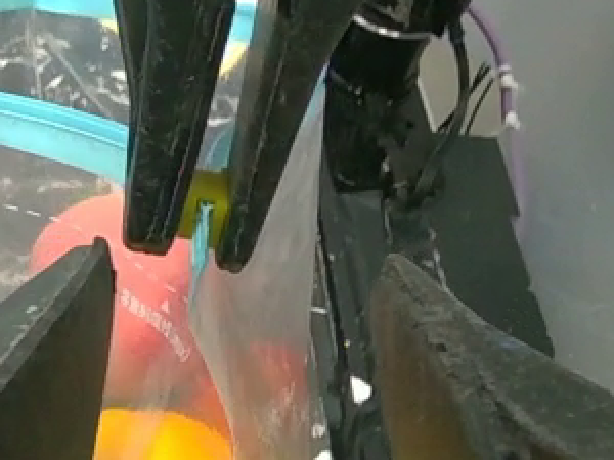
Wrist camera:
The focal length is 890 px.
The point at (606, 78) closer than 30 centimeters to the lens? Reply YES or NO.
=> NO
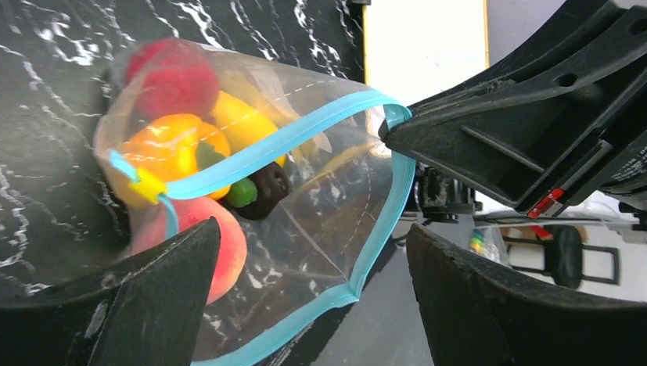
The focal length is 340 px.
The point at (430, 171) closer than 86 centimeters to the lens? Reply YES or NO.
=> YES
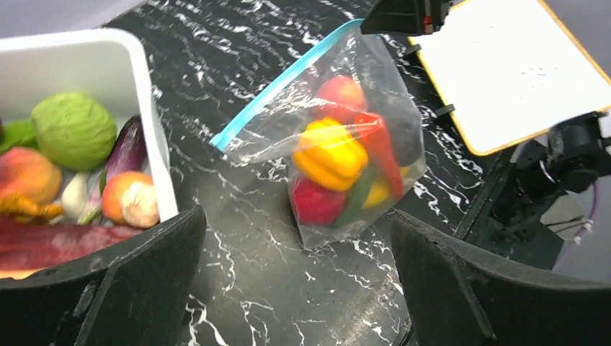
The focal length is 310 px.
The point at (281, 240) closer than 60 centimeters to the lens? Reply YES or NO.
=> YES
